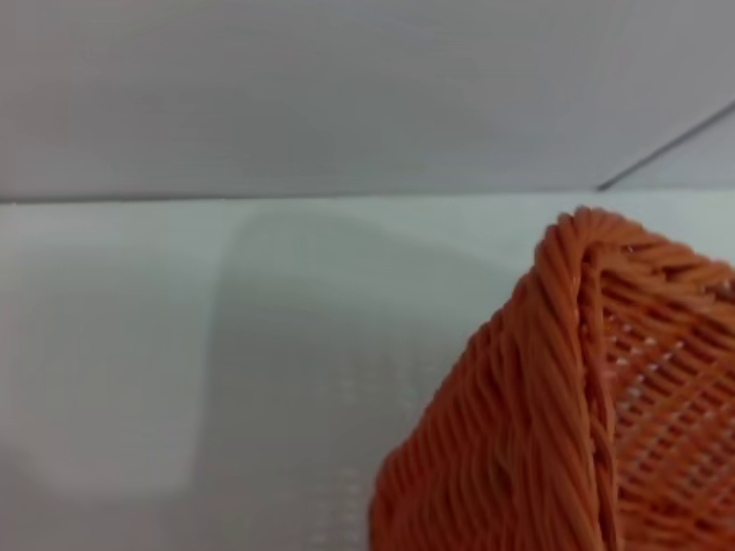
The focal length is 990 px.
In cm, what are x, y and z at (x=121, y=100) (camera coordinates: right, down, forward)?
(-6.9, -4.9, 27.5)

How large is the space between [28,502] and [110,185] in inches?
4.14

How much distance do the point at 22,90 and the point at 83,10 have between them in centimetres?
3.8

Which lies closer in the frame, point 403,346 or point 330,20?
point 330,20

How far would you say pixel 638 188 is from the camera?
1.479 ft

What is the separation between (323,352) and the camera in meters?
0.34

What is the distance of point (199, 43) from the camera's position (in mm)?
257

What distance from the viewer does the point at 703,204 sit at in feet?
1.54

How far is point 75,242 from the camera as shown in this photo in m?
0.31

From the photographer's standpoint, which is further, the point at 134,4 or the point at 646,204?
the point at 646,204

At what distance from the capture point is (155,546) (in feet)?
0.95

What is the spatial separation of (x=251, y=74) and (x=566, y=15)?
0.09 meters

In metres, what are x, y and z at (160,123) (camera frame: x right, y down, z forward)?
(-0.061, -0.045, 0.292)

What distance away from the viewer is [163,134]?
0.30 metres

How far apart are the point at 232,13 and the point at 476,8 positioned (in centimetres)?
6.9

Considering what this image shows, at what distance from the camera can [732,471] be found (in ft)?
1.14

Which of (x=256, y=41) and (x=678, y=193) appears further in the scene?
(x=678, y=193)

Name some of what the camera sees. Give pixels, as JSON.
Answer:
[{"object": "orange basket", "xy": [576, 489]}]
